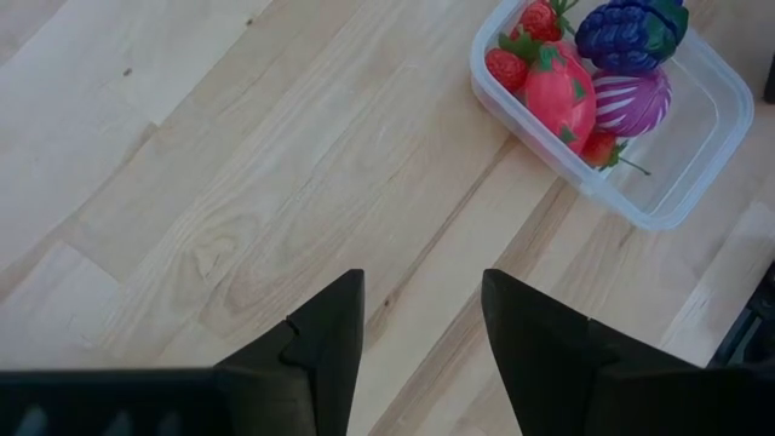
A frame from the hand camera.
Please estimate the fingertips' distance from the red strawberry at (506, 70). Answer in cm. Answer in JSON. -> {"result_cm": 20}
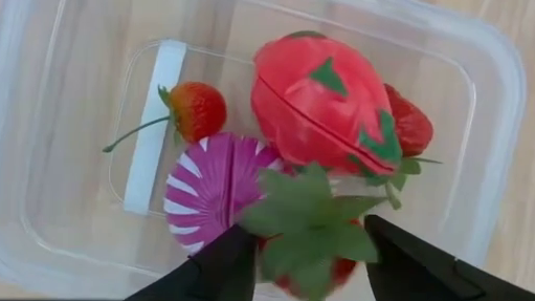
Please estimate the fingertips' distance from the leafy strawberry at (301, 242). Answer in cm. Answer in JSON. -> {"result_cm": 2}
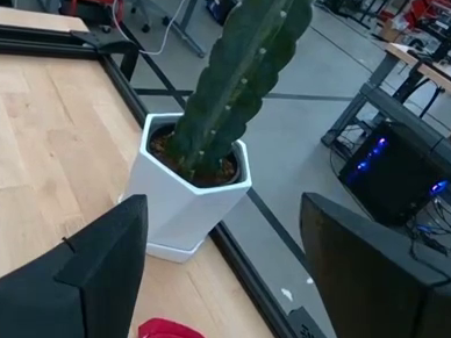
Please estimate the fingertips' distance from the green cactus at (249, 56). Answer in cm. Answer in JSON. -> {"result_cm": 25}
